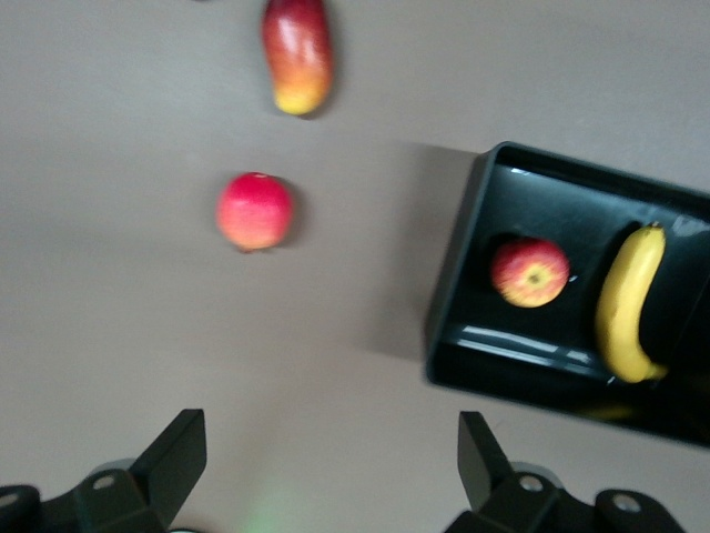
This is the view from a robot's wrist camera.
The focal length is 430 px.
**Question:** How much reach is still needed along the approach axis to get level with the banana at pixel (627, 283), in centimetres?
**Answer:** 29.9 cm

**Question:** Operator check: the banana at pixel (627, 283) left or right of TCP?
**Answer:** right

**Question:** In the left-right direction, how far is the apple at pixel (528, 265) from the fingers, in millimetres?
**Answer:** 181 mm right

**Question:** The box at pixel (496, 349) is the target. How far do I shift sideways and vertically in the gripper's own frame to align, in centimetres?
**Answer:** 17.9 cm right, 6.5 cm down

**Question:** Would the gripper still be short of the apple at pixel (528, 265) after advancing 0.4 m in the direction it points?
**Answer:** no

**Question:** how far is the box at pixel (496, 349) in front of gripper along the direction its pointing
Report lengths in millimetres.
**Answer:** 360 mm

